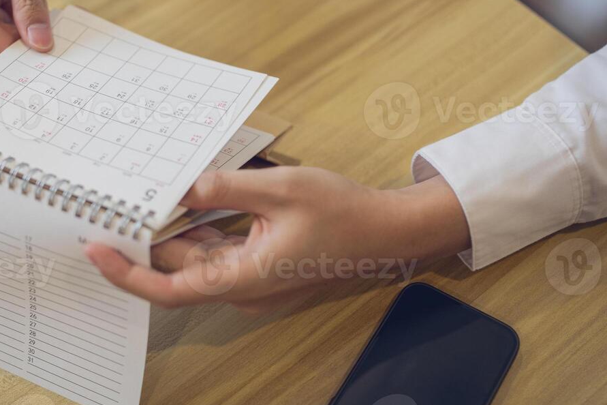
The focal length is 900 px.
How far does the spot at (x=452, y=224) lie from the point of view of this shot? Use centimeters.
It's about 41.5 centimetres away.
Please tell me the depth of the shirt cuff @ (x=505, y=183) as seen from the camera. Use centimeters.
The depth is 41.7 centimetres.
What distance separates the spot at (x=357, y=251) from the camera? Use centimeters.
That's 40.3 centimetres.
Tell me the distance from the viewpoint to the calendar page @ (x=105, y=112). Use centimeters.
41.4 centimetres.
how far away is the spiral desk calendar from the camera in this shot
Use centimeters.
The spiral desk calendar sits about 38.2 centimetres away.
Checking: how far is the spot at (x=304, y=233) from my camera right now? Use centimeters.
38.9 centimetres or so.
